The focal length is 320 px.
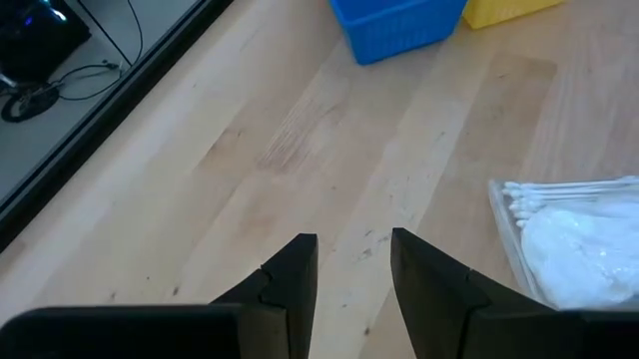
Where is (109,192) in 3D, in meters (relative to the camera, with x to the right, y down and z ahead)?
(-0.190, 0.009, 0.286)

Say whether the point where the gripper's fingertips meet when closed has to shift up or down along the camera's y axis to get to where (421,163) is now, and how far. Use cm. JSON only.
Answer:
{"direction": "up", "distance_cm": 3.4}

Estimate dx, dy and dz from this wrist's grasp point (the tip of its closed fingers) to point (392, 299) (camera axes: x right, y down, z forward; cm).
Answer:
(3.5, 5.5, 9.6)

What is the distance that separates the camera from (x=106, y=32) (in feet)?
6.316

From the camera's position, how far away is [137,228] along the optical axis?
0.264 meters

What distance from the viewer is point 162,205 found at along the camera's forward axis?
0.887 feet

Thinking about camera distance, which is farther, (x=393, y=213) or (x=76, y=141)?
(x=76, y=141)

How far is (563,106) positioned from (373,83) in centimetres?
15.0

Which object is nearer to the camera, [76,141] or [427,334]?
[427,334]

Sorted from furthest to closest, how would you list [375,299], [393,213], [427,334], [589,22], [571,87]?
[589,22]
[571,87]
[393,213]
[375,299]
[427,334]

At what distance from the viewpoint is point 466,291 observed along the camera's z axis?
64 mm

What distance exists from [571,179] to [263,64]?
28.3 cm

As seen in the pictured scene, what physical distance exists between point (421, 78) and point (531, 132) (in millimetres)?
99

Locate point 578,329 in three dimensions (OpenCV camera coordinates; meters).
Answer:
(0.029, 0.017, 0.036)

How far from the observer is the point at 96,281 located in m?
0.247

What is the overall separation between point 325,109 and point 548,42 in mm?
203

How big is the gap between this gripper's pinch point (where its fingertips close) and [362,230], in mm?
123

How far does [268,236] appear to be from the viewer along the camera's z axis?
24.1 cm

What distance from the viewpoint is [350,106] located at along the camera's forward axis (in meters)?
0.285

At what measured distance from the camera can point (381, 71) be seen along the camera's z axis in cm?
29.7

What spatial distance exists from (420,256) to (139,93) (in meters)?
0.343

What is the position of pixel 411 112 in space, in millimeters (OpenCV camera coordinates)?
(75, -59, 271)

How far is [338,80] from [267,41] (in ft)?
0.339

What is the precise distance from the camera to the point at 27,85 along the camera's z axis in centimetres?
178.7

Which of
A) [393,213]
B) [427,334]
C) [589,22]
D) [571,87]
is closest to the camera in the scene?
[427,334]

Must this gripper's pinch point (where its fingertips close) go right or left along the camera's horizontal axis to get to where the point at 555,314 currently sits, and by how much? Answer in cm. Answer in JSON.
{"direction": "right", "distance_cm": 1.9}

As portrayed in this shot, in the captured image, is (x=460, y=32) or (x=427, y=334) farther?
(x=460, y=32)
